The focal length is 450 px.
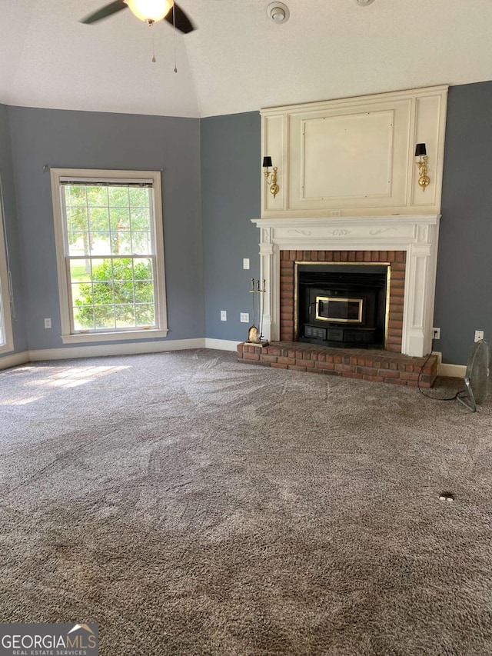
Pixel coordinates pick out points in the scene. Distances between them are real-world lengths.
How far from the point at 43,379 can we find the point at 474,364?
4.01 m

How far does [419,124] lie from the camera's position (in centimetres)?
430

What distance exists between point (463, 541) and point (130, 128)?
16.5ft

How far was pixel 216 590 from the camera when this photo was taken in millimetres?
1799

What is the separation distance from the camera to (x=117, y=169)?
204 inches

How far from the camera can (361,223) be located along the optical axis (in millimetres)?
4574

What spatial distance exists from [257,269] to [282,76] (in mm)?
2008

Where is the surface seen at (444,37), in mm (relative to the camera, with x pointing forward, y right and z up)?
(3797, 1659, 2425)

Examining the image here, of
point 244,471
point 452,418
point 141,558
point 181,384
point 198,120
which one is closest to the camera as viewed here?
point 141,558

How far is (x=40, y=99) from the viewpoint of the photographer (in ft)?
15.8

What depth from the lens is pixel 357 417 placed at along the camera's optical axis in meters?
3.53

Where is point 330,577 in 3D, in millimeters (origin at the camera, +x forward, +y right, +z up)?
(1864, 348, -1021)

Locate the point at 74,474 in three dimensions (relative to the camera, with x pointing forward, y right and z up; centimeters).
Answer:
(271, -102, -87)

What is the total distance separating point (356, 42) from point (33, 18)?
9.46 ft

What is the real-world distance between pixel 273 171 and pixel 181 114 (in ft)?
4.29

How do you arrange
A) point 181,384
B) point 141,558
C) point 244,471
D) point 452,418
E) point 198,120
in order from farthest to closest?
point 198,120
point 181,384
point 452,418
point 244,471
point 141,558

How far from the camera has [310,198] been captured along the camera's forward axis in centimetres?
492

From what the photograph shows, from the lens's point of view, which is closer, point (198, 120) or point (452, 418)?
point (452, 418)

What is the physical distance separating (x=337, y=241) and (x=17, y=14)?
3.58 metres

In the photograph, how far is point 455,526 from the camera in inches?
86.5

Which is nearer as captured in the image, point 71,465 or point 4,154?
point 71,465

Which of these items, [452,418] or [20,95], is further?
[20,95]

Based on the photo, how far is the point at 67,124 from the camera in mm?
4992
